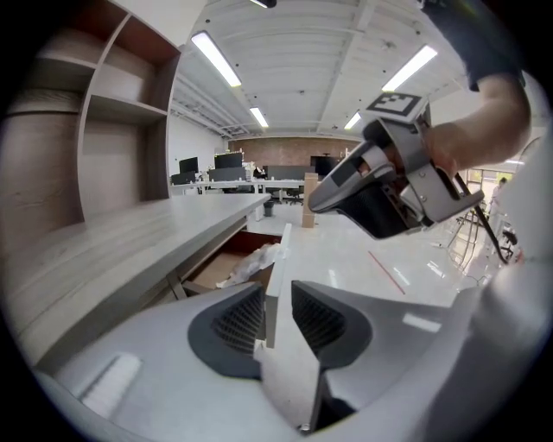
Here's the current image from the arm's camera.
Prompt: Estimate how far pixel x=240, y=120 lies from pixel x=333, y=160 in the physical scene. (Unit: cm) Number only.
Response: 364

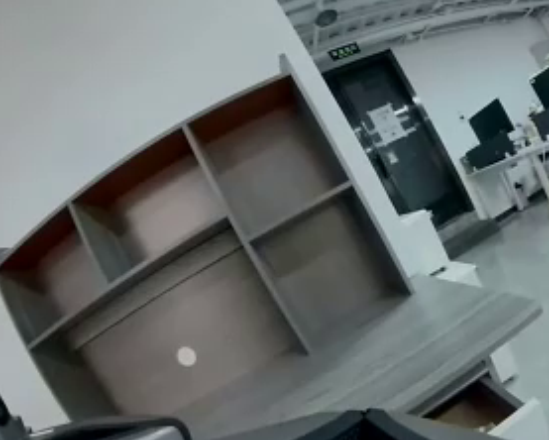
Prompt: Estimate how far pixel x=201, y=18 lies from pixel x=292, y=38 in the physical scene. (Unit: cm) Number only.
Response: 27

